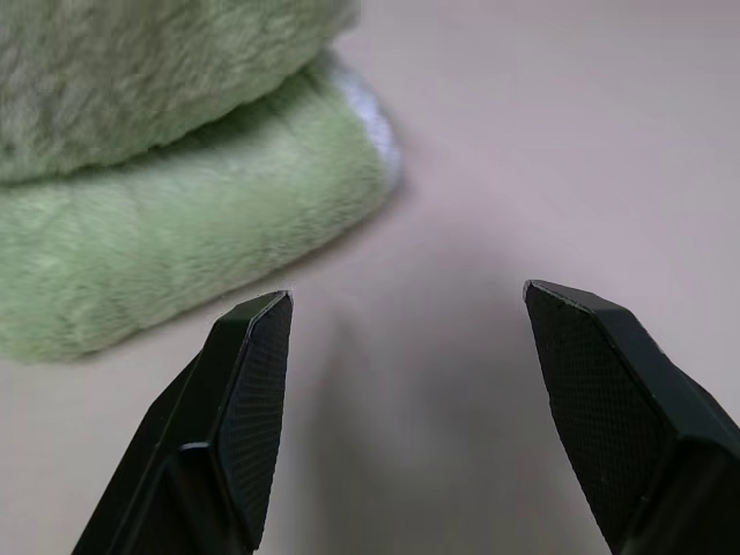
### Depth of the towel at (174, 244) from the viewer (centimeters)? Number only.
12.4

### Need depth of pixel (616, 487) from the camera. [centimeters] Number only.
6.7

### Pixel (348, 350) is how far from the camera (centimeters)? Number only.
12.7

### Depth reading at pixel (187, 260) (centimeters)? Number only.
12.4

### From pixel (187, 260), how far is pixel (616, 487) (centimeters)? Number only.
10.9

